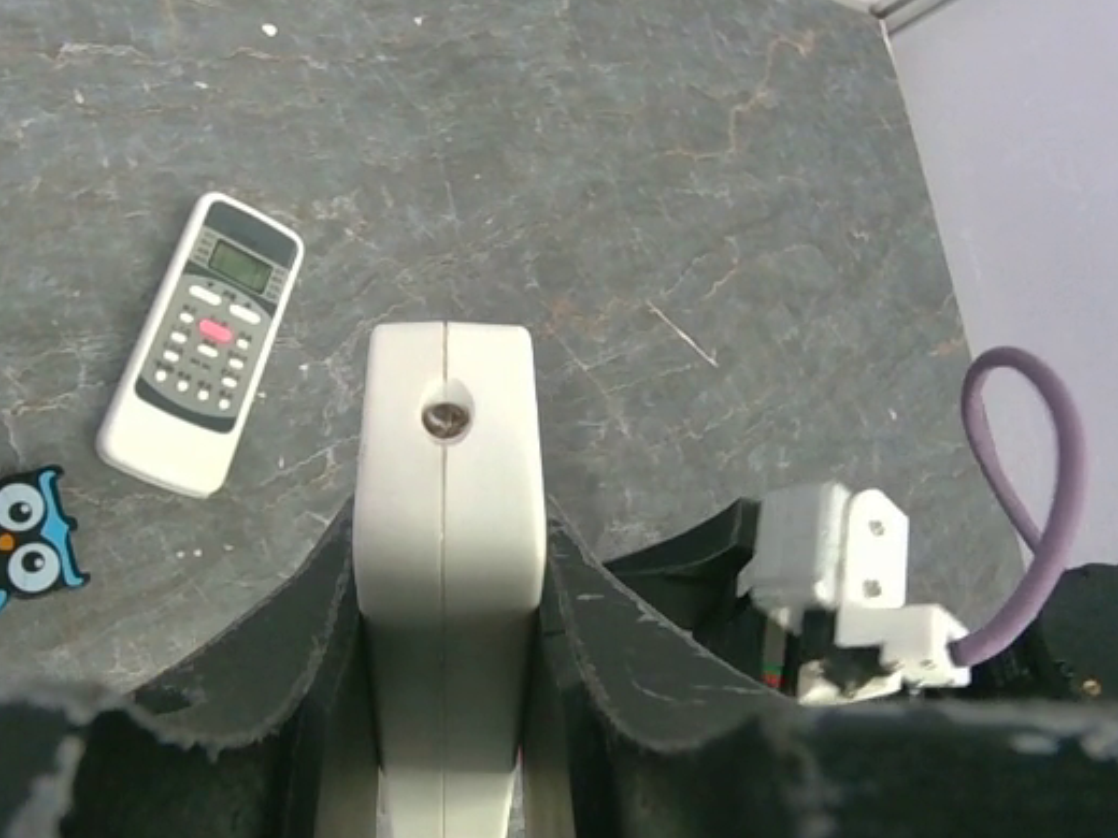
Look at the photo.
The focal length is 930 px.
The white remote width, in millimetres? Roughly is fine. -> About 52 mm.
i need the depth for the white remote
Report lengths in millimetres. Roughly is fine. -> About 386 mm.
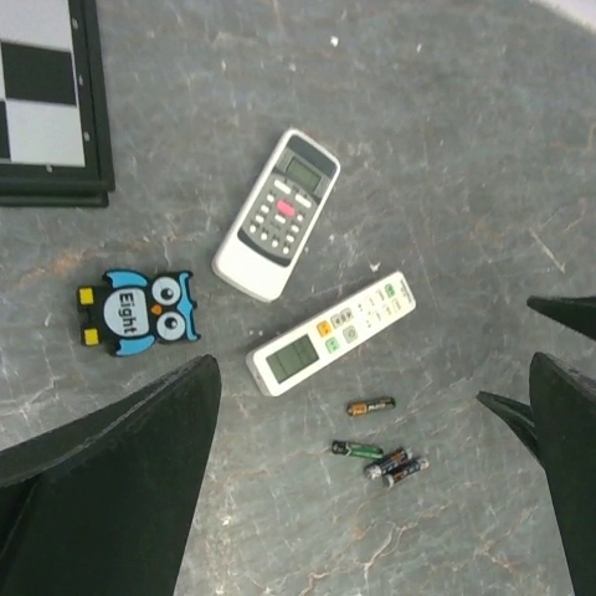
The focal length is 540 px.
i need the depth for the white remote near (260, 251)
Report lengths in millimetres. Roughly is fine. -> About 388 mm.
